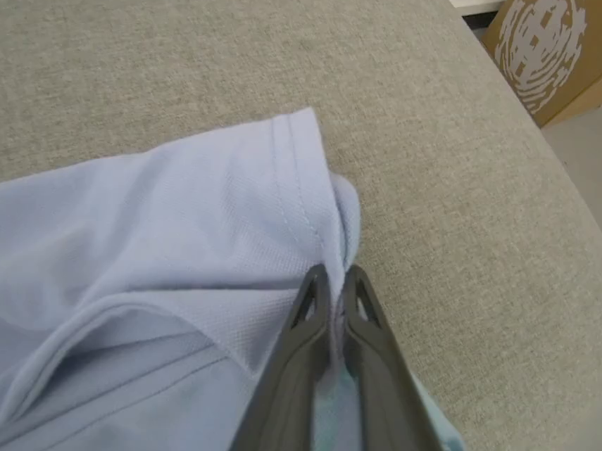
Depth to the surface at <215, 112>, please.
A) 108 mm
B) 71 mm
C) 251 mm
D) 164 mm
D
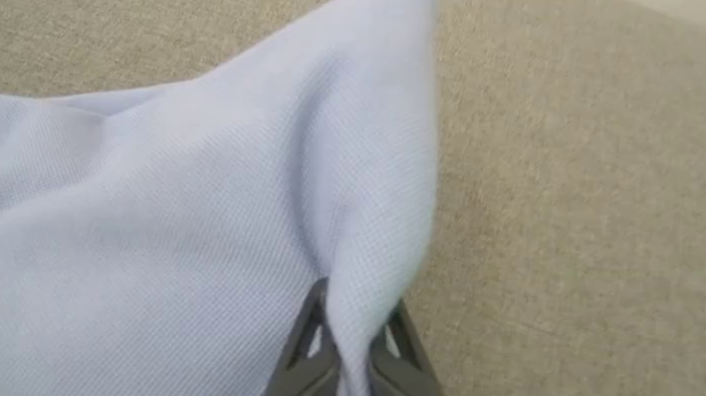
Depth to the surface at <54, 49>, please.
A) 118 mm
B) 231 mm
B
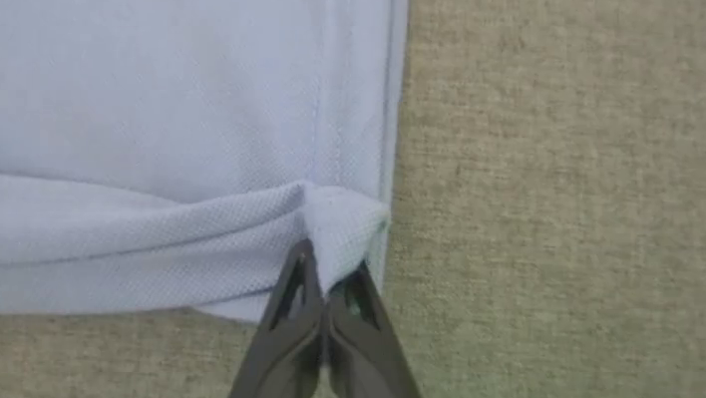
Depth to the surface at <448, 37>, please.
A) 28 mm
B) 126 mm
C) 266 mm
D) 60 mm
B
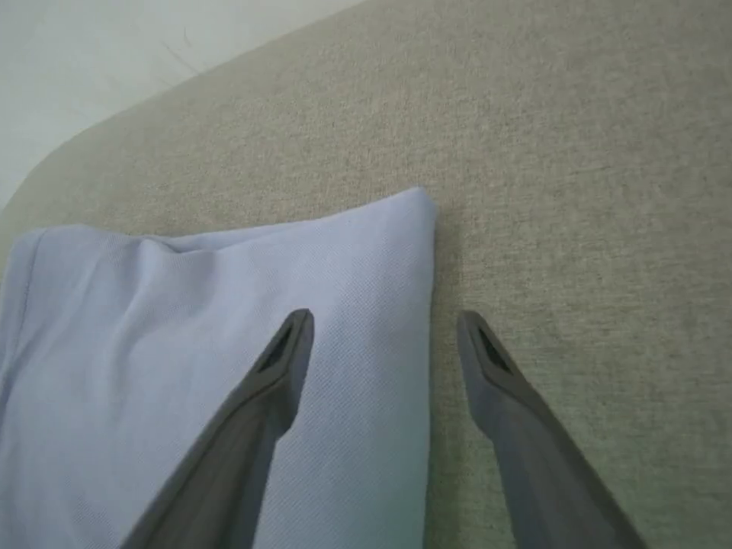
Depth to the surface at <252, 479>, please.
A) 98 mm
B) 67 mm
C) 145 mm
B
